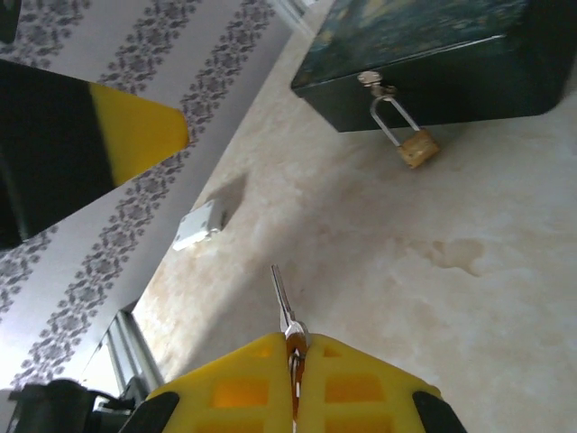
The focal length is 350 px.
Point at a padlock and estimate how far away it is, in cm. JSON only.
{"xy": [421, 146], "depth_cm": 31.3}
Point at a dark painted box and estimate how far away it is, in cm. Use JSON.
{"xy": [463, 60], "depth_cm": 24.8}
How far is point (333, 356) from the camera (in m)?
0.078
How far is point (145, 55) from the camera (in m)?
0.653
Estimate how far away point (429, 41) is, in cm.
26.2
